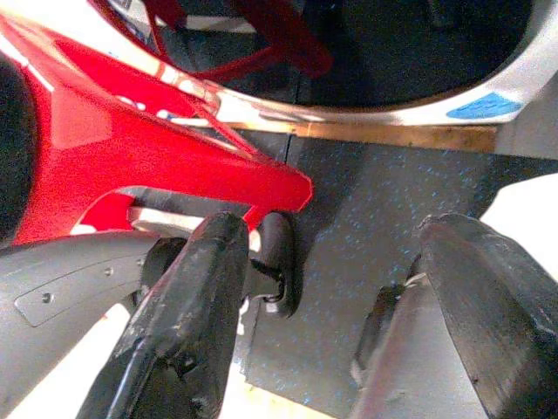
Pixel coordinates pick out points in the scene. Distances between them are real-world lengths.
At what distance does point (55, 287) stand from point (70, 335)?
0.117 ft

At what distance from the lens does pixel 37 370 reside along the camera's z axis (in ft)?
0.71

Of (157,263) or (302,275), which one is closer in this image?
(157,263)

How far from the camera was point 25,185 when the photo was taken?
0.28 meters

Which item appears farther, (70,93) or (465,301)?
(70,93)

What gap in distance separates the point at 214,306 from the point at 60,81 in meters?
0.30

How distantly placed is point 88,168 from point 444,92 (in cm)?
45.8

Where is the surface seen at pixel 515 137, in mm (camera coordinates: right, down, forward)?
(381, -102, 577)

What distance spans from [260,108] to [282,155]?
0.10m

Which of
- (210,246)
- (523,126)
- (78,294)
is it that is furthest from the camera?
(523,126)

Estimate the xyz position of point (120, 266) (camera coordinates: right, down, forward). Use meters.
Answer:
(-0.125, 0.051, 0.272)

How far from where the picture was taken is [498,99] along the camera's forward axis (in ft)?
1.66

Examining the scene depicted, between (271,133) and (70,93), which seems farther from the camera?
(271,133)

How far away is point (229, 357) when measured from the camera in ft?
0.24

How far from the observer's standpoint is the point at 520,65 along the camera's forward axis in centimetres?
40.3

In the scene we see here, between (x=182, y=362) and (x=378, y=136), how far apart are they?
2.084ft

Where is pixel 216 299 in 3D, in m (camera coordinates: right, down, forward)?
(-0.012, 0.018, 0.064)

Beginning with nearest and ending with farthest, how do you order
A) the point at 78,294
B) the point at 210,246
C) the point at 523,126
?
the point at 210,246 < the point at 78,294 < the point at 523,126

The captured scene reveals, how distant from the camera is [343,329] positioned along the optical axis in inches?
23.98

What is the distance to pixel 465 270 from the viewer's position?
0.08 meters

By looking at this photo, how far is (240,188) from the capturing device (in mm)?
473

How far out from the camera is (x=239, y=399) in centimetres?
67.7

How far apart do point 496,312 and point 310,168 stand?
1.986 ft
